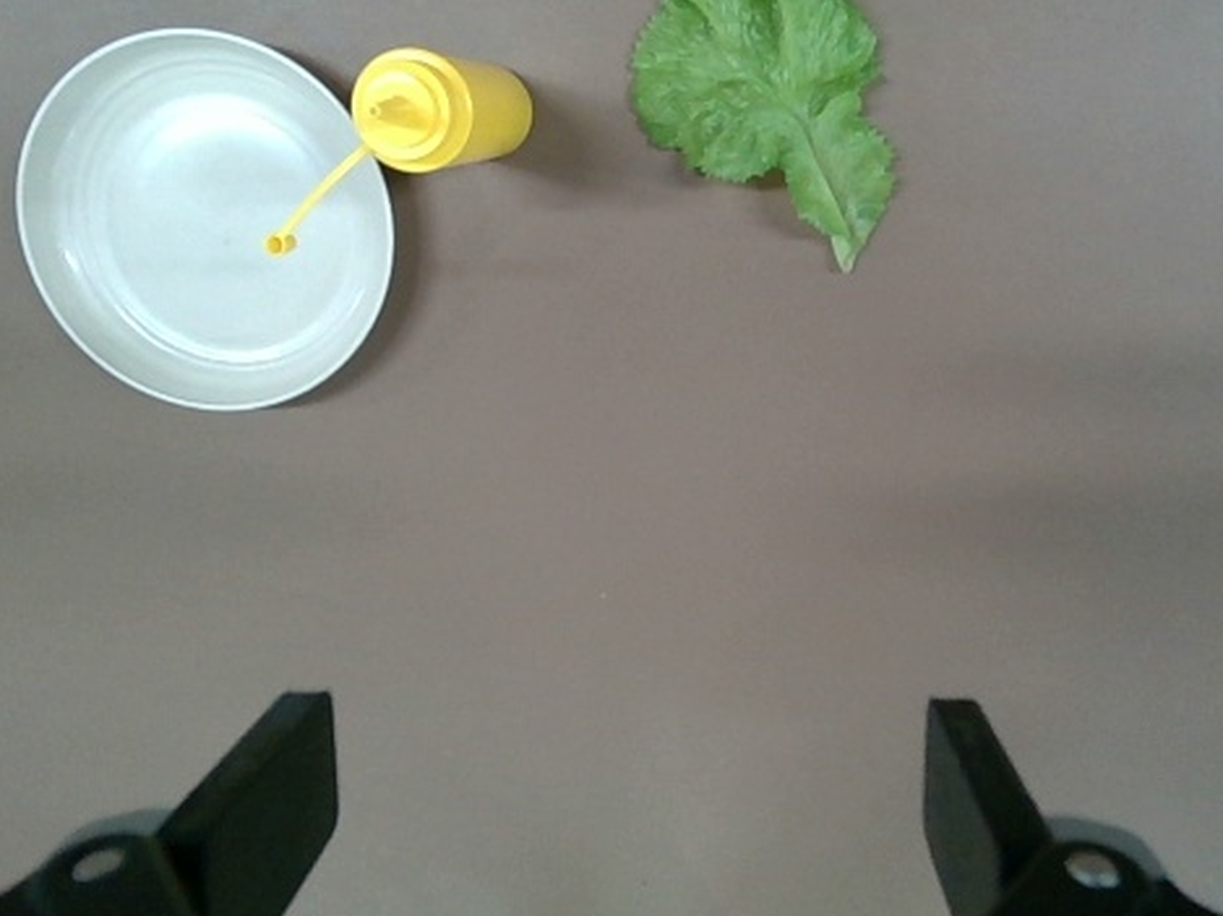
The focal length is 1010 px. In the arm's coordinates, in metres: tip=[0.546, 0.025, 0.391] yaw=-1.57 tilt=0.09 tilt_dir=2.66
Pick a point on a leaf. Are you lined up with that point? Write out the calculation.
Leaf: at (754, 61)
Spot straight below the gripper: (708, 323)
Error right in the picture ≈ 0.025 m
Error up in the picture ≈ 0.137 m
Picture right, in the arm's axes = (cos(yaw), sin(yaw)) = (cos(-1.57), sin(-1.57)) = (0.001, -1.000)
Picture up, in the arm's axes = (-sin(yaw), cos(yaw)) = (1.000, 0.001)
Move = error right · picture right + error up · picture up = 0.025 · (0.001, -1.000) + 0.137 · (1.000, 0.001) = (0.137, -0.025) m
Target = tip + move = (0.546, 0.025) + (0.137, -0.025) = (0.683, 0.000) m
Length of the move = √(0.137² + (-0.025)²) = 0.139 m
Lined up (within 0.02 m)? 0.139 ≥ 0.02, so no
